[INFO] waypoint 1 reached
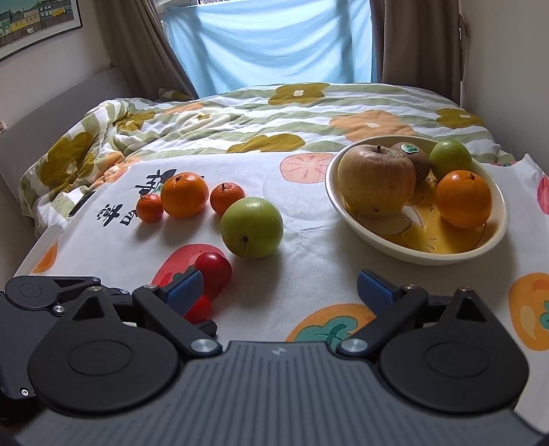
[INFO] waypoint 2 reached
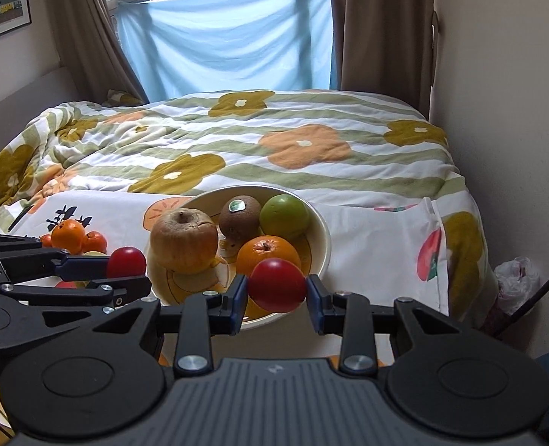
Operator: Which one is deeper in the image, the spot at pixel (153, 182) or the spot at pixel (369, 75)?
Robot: the spot at pixel (369, 75)
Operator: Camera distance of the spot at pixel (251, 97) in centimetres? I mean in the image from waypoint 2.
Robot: 116.9 centimetres
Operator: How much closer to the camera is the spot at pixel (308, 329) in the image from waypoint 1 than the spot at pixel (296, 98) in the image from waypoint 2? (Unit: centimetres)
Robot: 94.8 centimetres
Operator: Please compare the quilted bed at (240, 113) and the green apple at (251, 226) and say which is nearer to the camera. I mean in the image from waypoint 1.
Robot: the green apple
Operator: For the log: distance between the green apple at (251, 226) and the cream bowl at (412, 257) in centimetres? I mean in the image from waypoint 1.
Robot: 12.8 centimetres
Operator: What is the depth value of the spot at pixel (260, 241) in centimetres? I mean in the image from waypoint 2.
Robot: 26.2 centimetres
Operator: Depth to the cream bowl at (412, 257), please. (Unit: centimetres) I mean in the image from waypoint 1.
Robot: 16.7 centimetres
